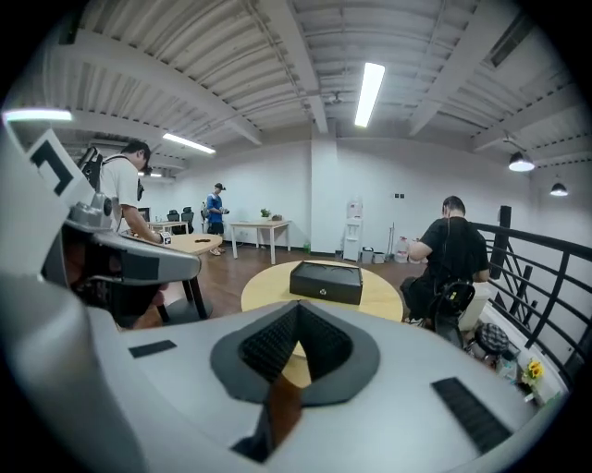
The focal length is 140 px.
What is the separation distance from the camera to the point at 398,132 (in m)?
2.099

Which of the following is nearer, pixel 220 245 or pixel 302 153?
pixel 302 153

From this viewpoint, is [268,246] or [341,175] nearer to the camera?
[341,175]

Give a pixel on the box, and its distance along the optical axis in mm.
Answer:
[326, 281], 419 mm

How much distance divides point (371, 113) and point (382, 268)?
2.464 m

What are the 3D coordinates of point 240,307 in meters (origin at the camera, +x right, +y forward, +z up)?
(-0.606, 1.352, -0.782)

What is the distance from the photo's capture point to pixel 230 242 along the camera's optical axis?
3.889m

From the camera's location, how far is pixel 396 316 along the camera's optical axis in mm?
319

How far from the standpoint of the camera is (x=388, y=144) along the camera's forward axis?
228.7 cm

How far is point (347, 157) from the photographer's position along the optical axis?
2.618 meters

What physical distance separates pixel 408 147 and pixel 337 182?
176.3 centimetres

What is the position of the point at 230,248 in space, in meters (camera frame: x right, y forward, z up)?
(-1.688, 3.404, -0.338)

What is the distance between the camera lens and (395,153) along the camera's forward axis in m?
2.276

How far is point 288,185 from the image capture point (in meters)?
3.142

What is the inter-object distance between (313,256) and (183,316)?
7.960ft

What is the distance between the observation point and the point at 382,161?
2399mm

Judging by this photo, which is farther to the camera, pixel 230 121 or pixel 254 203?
pixel 254 203

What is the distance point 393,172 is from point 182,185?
668.0 centimetres
